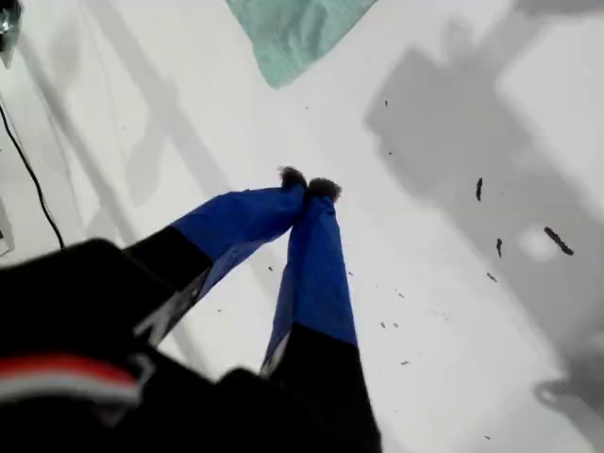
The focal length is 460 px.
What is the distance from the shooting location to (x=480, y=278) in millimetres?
243

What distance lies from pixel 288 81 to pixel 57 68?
31.5 cm

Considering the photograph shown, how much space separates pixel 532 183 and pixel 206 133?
0.737 feet

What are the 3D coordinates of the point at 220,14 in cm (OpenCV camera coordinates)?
(-5.1, -13.9, 30.3)

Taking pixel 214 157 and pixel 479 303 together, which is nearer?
pixel 479 303

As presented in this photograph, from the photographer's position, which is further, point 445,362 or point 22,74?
point 22,74

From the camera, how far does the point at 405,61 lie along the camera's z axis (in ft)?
0.766

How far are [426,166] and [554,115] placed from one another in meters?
0.062

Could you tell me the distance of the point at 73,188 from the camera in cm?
52.5

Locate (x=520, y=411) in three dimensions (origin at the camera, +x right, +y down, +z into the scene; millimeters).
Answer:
(119, 98, 251)

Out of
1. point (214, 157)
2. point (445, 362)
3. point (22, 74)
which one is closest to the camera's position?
point (445, 362)

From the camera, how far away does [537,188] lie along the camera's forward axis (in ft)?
0.705

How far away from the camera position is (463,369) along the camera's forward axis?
0.264 metres

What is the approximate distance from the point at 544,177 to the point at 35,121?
0.540 meters

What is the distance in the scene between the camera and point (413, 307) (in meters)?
0.271

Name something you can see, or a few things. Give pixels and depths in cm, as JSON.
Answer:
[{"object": "tshirt", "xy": [293, 33], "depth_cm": 26.9}]

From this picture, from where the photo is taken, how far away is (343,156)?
0.270 meters

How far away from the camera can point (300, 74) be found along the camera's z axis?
0.899 ft
